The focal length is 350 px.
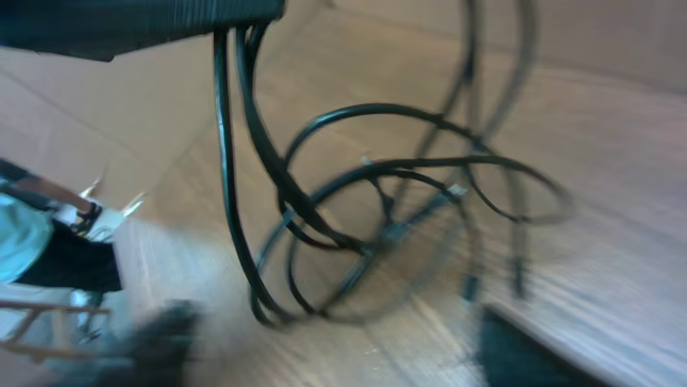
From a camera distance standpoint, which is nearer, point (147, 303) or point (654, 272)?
point (654, 272)

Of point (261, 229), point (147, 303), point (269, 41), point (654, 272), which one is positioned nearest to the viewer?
point (654, 272)

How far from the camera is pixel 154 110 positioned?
81.3 cm

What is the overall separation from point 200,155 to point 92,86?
25.4 centimetres

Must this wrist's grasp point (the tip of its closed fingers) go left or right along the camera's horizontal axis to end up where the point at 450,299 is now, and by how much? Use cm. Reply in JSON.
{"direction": "right", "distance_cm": 13.0}

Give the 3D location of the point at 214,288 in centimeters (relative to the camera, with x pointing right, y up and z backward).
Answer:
(-22.2, -17.0, -61.1)

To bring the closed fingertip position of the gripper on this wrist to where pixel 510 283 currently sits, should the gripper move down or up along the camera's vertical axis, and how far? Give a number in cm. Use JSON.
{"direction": "down", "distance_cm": 6.7}

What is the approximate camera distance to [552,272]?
14.61 inches

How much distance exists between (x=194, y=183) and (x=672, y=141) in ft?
2.691

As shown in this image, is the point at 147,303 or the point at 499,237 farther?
the point at 147,303

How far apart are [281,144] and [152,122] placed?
351 mm

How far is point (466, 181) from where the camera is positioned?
47.2 centimetres

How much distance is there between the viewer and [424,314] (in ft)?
1.364

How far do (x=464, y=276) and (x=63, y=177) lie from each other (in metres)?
0.859

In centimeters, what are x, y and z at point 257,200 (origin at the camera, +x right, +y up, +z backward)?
(-15.9, -1.7, -66.6)

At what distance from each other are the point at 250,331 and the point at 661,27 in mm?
632

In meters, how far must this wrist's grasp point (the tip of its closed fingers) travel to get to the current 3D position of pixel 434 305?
0.354

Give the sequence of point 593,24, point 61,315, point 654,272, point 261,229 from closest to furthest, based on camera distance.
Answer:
1. point 654,272
2. point 593,24
3. point 261,229
4. point 61,315

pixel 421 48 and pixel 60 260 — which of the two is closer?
pixel 421 48

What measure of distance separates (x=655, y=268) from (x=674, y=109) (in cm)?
19.1

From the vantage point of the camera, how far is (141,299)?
0.700 meters

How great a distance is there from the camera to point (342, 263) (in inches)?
19.88

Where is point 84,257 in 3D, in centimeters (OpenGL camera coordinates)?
(-99.0, -25.3, -133.2)

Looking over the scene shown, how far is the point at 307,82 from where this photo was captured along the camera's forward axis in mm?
774

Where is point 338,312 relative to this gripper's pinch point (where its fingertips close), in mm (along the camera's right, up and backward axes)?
(-2, -129, -377)

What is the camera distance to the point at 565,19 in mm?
433

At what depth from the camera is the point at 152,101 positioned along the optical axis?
2.632 feet
